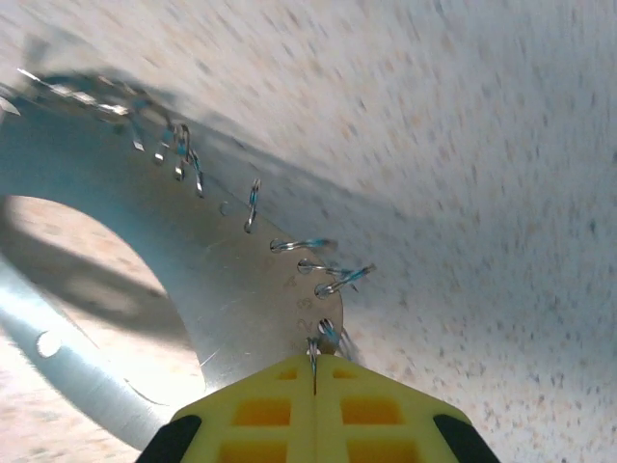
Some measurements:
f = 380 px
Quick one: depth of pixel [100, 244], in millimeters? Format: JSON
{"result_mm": 144}
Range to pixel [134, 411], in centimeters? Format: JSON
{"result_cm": 14.5}
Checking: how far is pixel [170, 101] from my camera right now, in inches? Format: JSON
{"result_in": 5.8}
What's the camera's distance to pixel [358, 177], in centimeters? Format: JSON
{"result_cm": 15.1}
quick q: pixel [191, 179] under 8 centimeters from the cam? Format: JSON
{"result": false}
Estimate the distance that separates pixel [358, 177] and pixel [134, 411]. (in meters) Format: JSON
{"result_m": 0.126}
